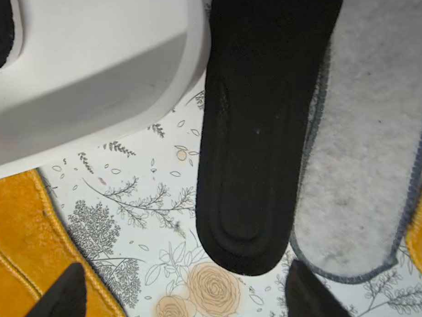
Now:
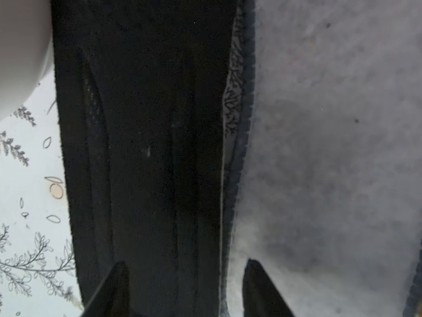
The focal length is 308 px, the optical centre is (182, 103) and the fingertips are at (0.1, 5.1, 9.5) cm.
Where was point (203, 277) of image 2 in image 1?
[282, 212]
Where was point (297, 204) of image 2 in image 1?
[344, 165]
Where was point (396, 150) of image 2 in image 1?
[398, 138]
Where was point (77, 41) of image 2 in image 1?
[223, 66]
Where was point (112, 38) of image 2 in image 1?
[248, 67]
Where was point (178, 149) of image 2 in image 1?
[276, 131]
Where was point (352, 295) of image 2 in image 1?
[370, 218]
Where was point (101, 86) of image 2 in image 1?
[231, 93]
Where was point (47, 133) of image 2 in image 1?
[182, 118]
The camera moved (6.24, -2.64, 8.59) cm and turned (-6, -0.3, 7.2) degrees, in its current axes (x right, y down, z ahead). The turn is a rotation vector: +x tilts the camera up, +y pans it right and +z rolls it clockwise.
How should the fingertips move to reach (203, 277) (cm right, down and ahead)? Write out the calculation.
Same point in image 1: (282, 212)
Lens distortion: small
With the camera's turn undone = (282, 212) rotated by (6, 0.3, -7.2) degrees = (291, 164)
Parallax in y = 164 − 277 = -113 px
Pixels from centre = 164 − 103 = 61 px
Depth = (focal length × move down − pixels from centre × move ahead) ÷ parallax = (308 × (-2.64) − 61 × 8.59) ÷ (-113) = (-813.12 − 523.99) ÷ (-113) = -1337.11 ÷ (-113) = 11.8 cm
Right of the camera ≈ 0.8 cm
Down from the camera ≈ 6.2 cm
From the fingertips = (right, down, depth) − fingertips = (0.8, 6.2, 11.8) − (0.1, 5.1, 9.5) = (0.7, 1.1, 2.3) cm
If I closed now, would that point be between the fingertips? no
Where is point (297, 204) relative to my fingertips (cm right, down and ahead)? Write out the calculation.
Same point in image 1: (344, 165)
Lens distortion: small
With the camera's turn undone = (344, 165) rotated by (6, 0.3, -7.2) degrees = (349, 112)
Parallax in y = 112 − 204 = -92 px
Pixels from centre = 112 − 103 = 9 px
Depth = (focal length × move down − pixels from centre × move ahead) ÷ parallax = (308 × (-2.64) − 9 × 8.59) ÷ (-92) = (-813.12 − 77.31) ÷ (-92) = -890.43 ÷ (-92) = 9.7 cm
Right of the camera ≈ 3.6 cm
Down from the camera ≈ 2.9 cm
From the fingertips = (right, down, depth) − fingertips = (3.6, 2.9, 9.7) − (0.1, 5.1, 9.5) = (3.5, -2.2, 0.2) cm
If I closed now, would that point be between the fingertips? no
